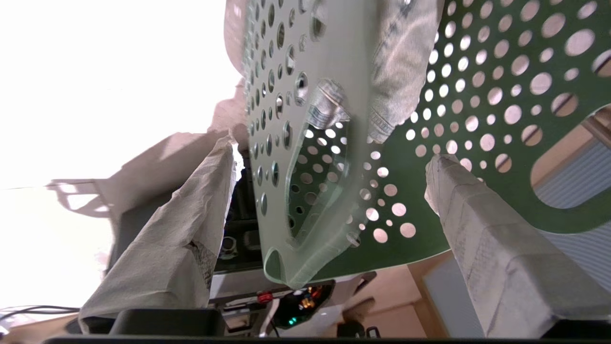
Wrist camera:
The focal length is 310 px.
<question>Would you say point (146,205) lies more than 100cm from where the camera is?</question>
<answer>No</answer>
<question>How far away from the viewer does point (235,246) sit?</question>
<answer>44.6cm</answer>
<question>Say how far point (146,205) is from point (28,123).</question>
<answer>23.7cm</answer>
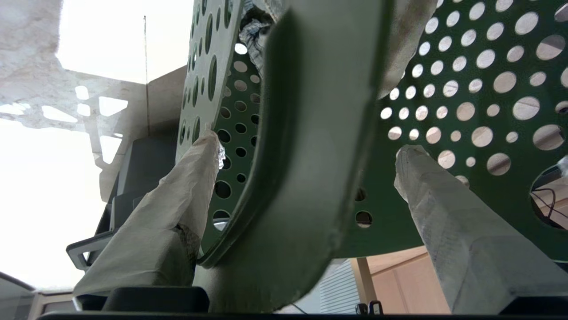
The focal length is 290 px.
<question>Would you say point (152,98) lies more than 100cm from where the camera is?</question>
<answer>No</answer>
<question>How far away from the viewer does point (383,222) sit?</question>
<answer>29.1cm</answer>
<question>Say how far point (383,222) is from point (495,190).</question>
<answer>11.0cm</answer>
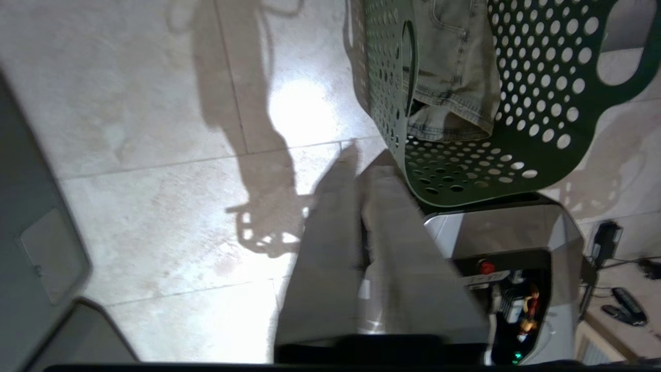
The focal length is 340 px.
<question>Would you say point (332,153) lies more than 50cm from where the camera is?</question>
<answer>Yes</answer>
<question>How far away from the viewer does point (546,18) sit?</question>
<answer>47.2cm</answer>
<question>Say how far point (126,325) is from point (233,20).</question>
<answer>80.5cm</answer>
